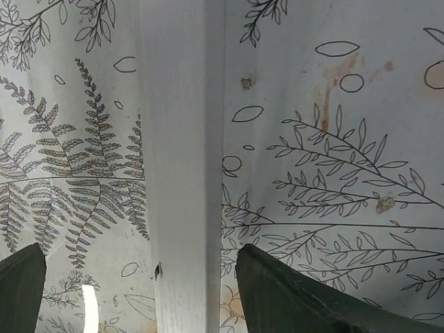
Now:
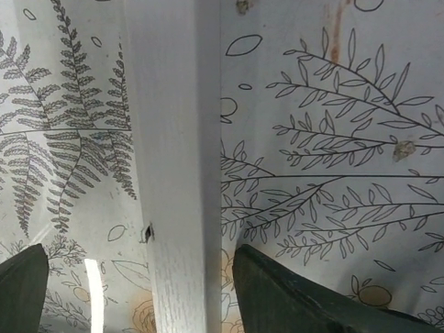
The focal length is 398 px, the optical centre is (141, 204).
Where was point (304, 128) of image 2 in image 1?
[299, 184]
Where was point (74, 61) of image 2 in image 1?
[98, 120]
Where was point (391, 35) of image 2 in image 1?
[371, 111]
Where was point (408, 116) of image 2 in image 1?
[388, 177]
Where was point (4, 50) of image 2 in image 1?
[34, 108]
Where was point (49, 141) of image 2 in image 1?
[70, 187]
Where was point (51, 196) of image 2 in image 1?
[70, 235]
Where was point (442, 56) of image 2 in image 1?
[413, 130]
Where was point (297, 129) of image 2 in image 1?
[294, 184]
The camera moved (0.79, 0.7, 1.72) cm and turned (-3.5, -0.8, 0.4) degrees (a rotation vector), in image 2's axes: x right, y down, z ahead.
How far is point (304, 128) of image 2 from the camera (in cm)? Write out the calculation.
Match in image 1: (299, 184)
Lens distortion: small
Corrected for the turn = (299, 184) rotated by (3.5, 0.8, -0.4) degrees = (306, 158)
Disparity in y = 158 - 128 = 30 px
Pixels from centre = 158 - 204 = -46 px
Depth = (focal length * move down - pixels from centre * move ahead) / disparity = (398 * 0.7 - (-46) * 1.72) / 30 = (278.6 - (-79.12)) / 30 = 357.72 / 30 = 11.9 cm
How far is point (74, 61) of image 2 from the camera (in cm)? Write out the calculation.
Match in image 1: (98, 120)
Lens distortion: small
Corrected for the turn = (98, 120) rotated by (3.5, 0.8, -0.4) degrees = (102, 95)
Disparity in y = 95 - 61 = 34 px
Pixels from centre = 95 - 204 = -109 px
Depth = (focal length * move down - pixels from centre * move ahead) / disparity = (398 * 0.7 - (-109) * 1.72) / 34 = (278.6 - (-187.48)) / 34 = 466.08 / 34 = 13.7 cm
